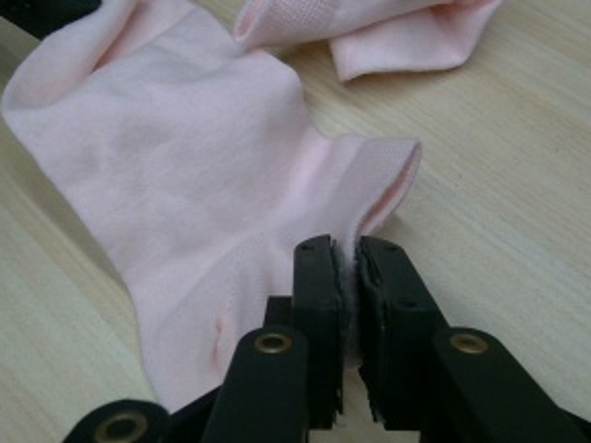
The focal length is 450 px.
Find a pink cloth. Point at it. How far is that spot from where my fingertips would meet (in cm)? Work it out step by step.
Where the fingertips would meet: at (342, 271), depth ≈ 11.2 cm
Pink cloth: at (392, 35), depth ≈ 14.8 cm
Forward = object depth - fingertip depth = 14.8 - 11.2 = 3.6 cm
Right of the fingertips ≈ 2.0 cm
Down from the fingertips ≈ -7.6 cm
Straight-line distance = √(forward² + right² + down²) = √(3.6² + 2.0² + (-7.6)²) = 8.6 cm
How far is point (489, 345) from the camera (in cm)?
6.9
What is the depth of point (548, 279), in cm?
12.8
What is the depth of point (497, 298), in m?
0.13
